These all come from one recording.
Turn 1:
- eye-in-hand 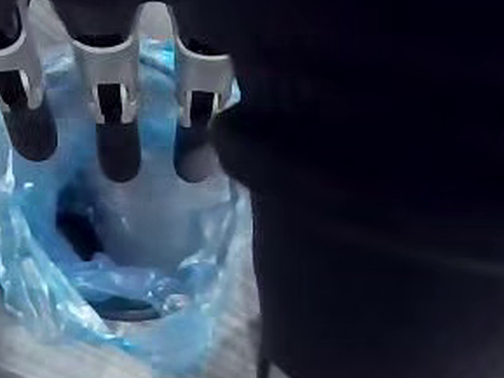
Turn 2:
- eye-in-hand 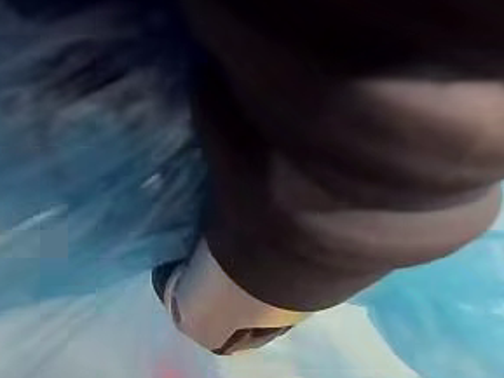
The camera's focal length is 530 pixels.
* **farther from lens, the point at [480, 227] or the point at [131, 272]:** the point at [131, 272]
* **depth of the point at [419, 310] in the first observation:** 0.065 meters
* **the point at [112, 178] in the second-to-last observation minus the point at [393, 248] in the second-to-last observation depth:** 0.126 meters
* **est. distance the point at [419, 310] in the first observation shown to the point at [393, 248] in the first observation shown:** 0.010 meters
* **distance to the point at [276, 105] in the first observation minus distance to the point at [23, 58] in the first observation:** -0.068 meters
